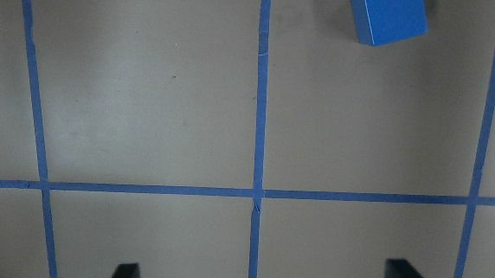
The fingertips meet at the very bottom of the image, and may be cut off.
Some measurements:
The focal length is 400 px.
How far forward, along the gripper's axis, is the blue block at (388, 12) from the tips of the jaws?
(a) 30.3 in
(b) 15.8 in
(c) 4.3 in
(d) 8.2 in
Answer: d
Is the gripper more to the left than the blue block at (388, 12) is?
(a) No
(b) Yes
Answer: b
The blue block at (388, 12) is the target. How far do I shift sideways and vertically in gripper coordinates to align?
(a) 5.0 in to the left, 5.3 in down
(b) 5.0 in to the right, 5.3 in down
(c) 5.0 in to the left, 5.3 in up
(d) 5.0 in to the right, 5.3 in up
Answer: d
